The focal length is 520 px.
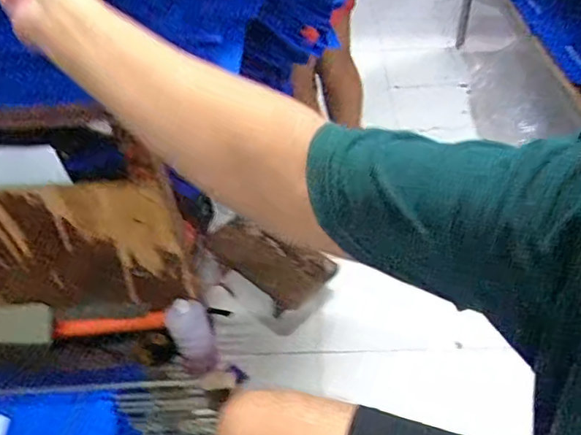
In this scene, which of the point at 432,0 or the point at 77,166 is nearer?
the point at 77,166

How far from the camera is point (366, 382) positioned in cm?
124.1

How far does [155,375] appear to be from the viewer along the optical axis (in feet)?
4.039

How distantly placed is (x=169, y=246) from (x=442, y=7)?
2099 mm

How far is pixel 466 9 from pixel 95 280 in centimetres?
216.3

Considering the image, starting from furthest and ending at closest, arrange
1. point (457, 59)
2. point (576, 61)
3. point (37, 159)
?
point (457, 59), point (576, 61), point (37, 159)

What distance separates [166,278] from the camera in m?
1.112

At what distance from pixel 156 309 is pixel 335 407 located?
2.309 ft

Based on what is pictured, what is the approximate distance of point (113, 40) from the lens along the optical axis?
0.384 metres

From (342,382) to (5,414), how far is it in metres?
0.742

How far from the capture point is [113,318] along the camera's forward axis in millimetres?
1191

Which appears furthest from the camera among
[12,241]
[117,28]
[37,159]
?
[12,241]

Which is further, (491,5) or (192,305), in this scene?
(491,5)

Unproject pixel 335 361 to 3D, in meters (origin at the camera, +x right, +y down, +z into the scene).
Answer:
(0.112, 0.354, 1.261)

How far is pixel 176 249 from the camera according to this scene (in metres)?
1.049

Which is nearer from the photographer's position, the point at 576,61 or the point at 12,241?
the point at 12,241

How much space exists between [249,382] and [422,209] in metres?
1.005

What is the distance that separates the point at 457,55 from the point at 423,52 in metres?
0.144

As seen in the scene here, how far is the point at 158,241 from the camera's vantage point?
1038mm

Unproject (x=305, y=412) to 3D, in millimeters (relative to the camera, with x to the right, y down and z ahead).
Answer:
(17, 213, 561)

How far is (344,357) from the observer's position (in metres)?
1.257

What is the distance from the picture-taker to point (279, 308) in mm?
1409

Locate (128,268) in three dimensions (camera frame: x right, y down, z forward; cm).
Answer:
(-33.3, 10.6, 109.9)
